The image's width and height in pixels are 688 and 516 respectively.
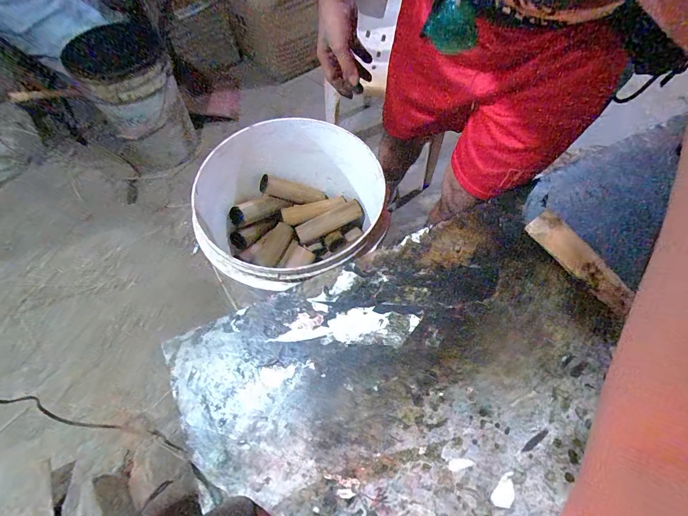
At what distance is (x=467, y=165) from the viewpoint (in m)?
0.614

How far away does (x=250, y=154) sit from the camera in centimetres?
80.8

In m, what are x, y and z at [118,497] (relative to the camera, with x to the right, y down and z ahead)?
(-0.412, 0.437, 0.626)

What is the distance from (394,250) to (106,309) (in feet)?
2.785

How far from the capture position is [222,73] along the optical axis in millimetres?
1091

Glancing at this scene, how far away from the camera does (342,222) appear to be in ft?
3.049

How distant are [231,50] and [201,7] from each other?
138 mm

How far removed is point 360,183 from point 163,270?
28.04 inches

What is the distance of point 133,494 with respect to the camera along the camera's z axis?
0.645 m

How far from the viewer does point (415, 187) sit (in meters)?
1.225

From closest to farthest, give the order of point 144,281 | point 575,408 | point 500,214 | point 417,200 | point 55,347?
point 575,408 < point 500,214 < point 55,347 < point 144,281 < point 417,200

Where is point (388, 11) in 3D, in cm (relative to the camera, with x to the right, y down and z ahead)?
(13.4, -75.0, 104.6)

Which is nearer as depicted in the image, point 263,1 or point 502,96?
point 502,96

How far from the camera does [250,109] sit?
1228mm

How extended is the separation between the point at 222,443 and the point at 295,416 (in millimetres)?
100

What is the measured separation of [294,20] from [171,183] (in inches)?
27.43

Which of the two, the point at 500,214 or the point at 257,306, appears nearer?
the point at 257,306

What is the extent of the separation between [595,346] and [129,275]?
3.672 feet

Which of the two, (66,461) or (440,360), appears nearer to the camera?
(440,360)

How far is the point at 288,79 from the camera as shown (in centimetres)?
128.5

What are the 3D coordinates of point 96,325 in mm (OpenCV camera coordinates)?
(-696, 189, 964)

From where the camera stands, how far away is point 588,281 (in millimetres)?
519

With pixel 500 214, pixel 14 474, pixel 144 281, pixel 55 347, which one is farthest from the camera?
pixel 144 281
